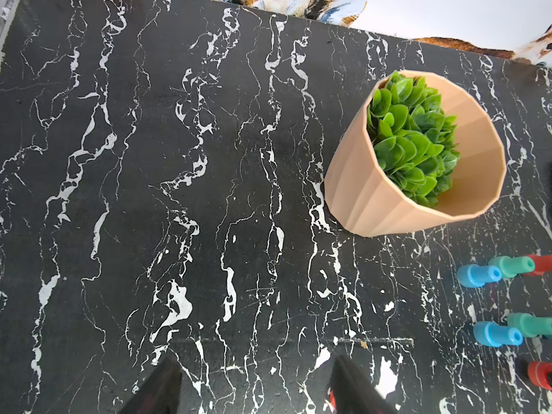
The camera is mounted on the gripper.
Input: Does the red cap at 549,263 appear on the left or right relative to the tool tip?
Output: right
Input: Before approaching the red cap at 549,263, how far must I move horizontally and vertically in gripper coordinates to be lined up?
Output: right 35.3 cm, down 9.2 cm
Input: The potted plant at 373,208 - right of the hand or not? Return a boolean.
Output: true
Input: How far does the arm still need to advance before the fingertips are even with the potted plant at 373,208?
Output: 15.1 cm
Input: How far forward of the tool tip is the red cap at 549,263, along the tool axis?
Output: 19.6 cm
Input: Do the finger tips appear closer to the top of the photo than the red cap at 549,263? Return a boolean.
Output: false
